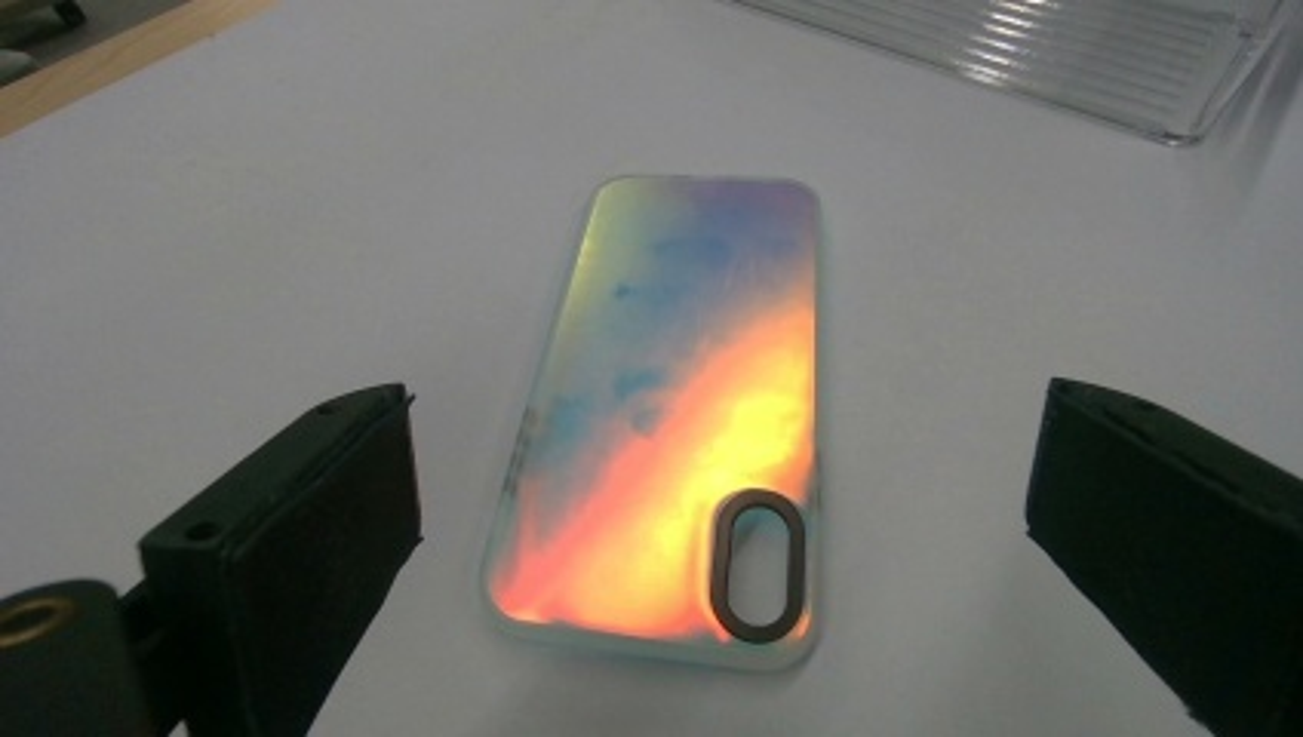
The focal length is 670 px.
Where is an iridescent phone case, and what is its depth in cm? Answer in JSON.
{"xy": [668, 446], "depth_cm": 17.1}
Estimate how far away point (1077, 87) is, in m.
0.245
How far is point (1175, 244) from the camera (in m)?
0.202
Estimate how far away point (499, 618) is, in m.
0.150
